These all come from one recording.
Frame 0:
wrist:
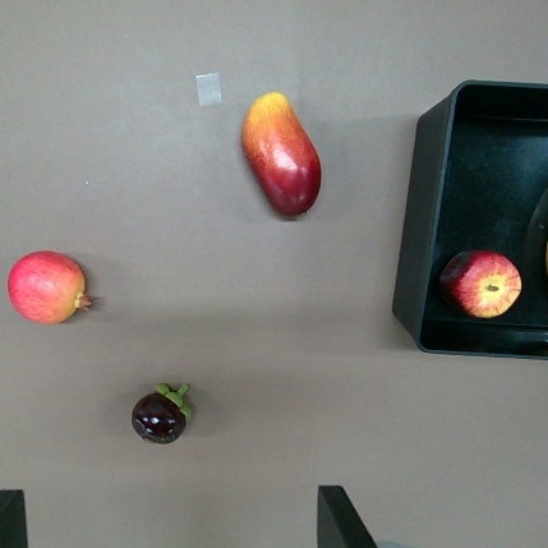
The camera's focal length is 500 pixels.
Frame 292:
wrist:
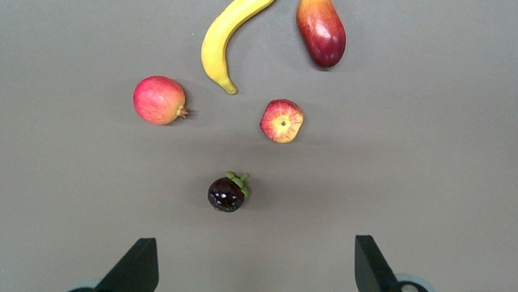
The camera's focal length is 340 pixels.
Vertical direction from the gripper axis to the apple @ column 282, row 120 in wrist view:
up
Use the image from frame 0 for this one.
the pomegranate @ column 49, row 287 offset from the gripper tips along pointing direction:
340 mm
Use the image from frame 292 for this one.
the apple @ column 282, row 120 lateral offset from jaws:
14 mm to the right
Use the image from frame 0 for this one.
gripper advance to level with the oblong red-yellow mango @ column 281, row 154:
327 mm
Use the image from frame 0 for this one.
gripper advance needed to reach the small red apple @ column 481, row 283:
330 mm
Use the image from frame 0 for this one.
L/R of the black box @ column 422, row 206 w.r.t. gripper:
right
